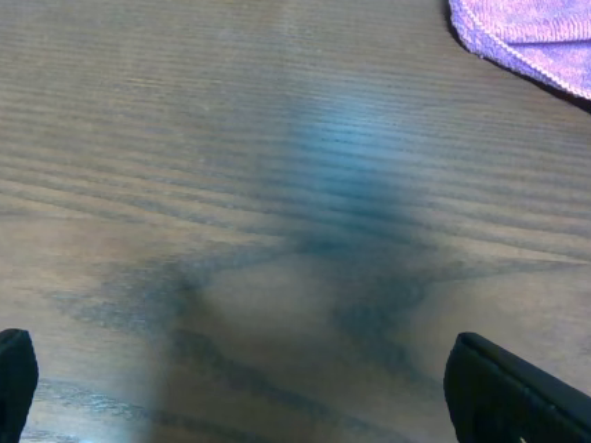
Is the separation between the purple cloth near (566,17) and the tool tip below 0.5 m? (Y/N) -> Y.
